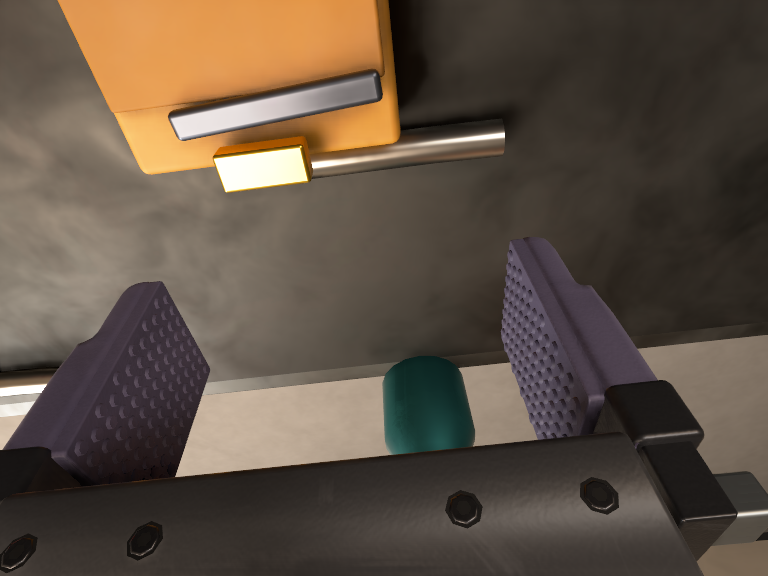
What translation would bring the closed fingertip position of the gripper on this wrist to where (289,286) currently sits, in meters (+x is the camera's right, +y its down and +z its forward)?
(-0.061, -0.008, 0.207)

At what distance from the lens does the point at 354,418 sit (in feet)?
6.013

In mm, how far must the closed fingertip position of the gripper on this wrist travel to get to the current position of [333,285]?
210

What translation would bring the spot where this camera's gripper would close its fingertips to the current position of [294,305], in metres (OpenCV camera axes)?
(-0.060, 0.007, 0.219)

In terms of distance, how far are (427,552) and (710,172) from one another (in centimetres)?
33.8

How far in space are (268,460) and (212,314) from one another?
6.095 feet

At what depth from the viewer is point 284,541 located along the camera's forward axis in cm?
5.7

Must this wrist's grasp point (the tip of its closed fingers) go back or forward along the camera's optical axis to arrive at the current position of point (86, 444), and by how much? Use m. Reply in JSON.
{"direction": "back", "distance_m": 0.046}

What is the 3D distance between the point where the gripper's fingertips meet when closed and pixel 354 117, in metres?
0.127

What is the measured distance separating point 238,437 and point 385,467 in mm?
2020

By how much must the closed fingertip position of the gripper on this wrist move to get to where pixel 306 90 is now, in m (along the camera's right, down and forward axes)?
(-0.023, -0.095, 0.066)

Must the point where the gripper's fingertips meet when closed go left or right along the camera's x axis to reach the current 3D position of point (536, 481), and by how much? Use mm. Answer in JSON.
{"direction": "right", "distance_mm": 32}

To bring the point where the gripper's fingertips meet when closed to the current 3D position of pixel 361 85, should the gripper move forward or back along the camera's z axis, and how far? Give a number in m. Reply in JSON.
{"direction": "forward", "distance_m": 0.065}

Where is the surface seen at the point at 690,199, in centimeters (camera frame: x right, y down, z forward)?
(21.3, -6.1, 30.5)

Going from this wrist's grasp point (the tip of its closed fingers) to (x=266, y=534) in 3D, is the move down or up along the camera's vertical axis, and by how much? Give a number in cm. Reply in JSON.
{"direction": "down", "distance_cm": 2.6}

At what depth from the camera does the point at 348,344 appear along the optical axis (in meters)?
0.378

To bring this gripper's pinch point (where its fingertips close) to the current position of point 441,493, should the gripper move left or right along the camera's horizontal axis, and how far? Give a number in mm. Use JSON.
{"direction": "right", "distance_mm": 19}

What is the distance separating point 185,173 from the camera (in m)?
0.280

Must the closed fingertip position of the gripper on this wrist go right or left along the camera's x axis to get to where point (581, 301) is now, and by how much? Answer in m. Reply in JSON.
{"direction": "right", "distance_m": 0.054}

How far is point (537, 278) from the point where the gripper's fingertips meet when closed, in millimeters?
56
